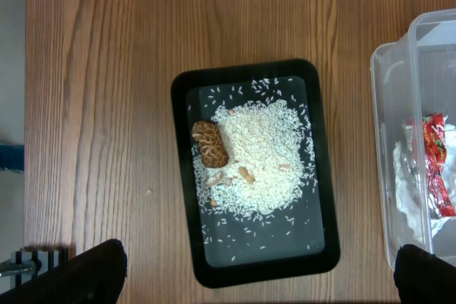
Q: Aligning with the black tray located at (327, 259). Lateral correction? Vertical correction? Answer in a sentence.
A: Relative to where the gripper currently aims, the black tray located at (327, 259) lies 0.091 m to the right and 0.229 m down.
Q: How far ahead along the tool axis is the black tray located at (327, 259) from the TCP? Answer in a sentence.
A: The black tray located at (327, 259) lies ahead of the gripper tips, along the gripper axis, by 0.218 m.
